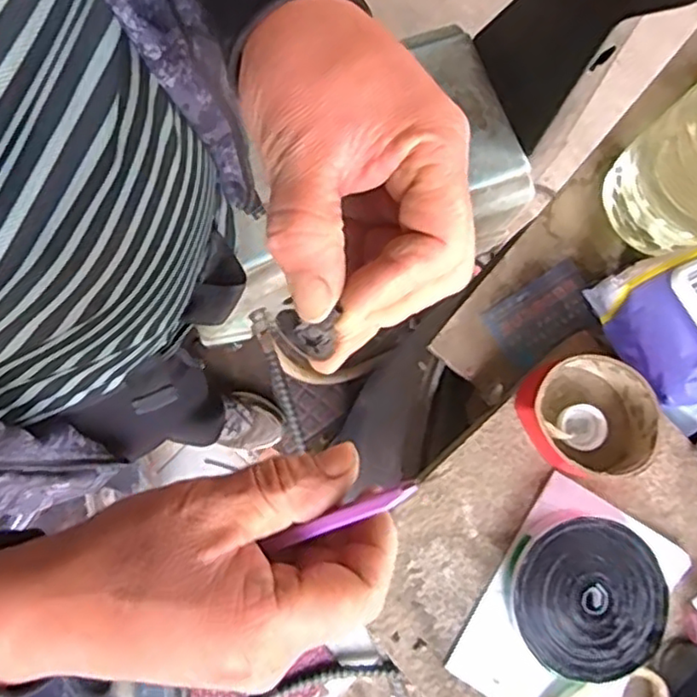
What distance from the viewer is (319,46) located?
0.23 m

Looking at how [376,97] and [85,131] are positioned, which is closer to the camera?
[376,97]

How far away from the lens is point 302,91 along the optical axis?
0.23m

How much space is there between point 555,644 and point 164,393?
0.30 m

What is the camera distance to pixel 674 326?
44.9cm

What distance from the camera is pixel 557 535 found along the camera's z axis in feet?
1.44

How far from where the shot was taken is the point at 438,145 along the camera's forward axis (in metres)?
0.23

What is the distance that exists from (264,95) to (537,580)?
0.34m

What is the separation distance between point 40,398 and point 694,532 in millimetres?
437

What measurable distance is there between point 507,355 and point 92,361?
30.0cm

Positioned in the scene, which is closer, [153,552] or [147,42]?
[153,552]

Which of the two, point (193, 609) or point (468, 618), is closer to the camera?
point (193, 609)

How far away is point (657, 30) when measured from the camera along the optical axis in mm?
1480

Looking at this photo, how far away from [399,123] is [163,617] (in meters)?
0.19

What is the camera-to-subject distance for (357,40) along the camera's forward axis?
0.761 feet

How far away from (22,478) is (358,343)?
27.6 cm

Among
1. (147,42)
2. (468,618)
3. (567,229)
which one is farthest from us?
(567,229)

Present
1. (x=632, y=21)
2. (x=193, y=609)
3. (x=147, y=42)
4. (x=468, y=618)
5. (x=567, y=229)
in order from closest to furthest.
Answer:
(x=193, y=609)
(x=147, y=42)
(x=468, y=618)
(x=567, y=229)
(x=632, y=21)

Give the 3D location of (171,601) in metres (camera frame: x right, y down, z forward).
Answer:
(-0.059, 0.084, 0.224)

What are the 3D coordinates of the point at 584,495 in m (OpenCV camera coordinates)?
(0.160, 0.099, 0.467)

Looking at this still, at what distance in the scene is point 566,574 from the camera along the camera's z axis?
43.6 cm

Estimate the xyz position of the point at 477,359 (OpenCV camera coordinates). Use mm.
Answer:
(98, 7, 512)

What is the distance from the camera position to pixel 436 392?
517mm
